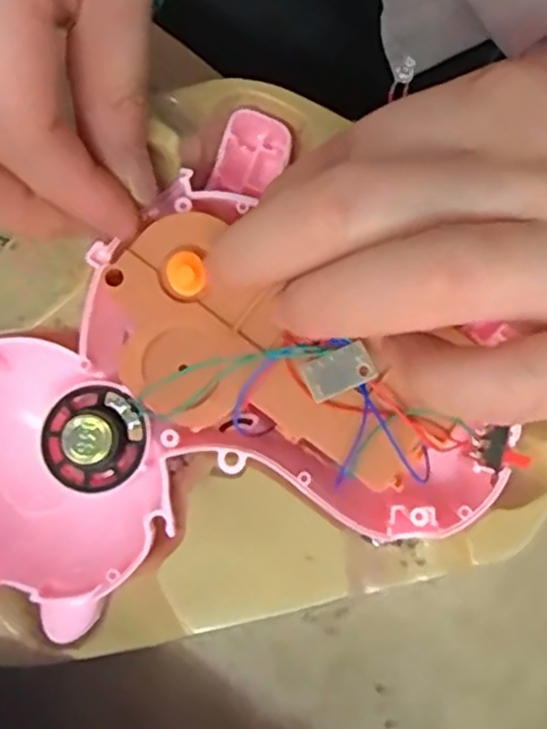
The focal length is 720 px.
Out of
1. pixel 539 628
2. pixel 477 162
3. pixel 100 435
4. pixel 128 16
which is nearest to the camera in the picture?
pixel 477 162

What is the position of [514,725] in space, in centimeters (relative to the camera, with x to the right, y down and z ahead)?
(7.4, 11.0, 22.2)

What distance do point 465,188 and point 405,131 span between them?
0.025 meters

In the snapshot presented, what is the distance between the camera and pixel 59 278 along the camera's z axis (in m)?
0.195

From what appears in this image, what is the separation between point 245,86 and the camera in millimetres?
214

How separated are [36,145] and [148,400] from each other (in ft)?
0.215

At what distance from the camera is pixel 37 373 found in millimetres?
205

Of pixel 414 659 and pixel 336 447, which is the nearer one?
pixel 336 447

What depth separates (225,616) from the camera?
18.1 centimetres

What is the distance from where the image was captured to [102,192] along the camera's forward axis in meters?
0.171

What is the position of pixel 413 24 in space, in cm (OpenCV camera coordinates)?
(5.5, -13.5, 27.6)

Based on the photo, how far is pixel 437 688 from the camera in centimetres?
22.5

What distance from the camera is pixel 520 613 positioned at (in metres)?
0.227

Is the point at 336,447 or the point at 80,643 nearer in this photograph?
the point at 336,447

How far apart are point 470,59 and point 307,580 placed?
7.74 inches

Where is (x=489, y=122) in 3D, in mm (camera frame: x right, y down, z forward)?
(41, -46, 133)

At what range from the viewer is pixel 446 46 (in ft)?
0.874

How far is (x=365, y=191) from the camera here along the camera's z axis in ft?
0.412

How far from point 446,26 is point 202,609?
0.219 metres

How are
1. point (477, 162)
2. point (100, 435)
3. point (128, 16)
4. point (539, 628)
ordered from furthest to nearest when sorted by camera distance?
point (539, 628)
point (100, 435)
point (128, 16)
point (477, 162)

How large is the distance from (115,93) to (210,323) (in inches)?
2.38

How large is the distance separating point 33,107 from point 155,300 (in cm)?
5.2

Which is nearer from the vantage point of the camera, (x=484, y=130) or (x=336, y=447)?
(x=484, y=130)
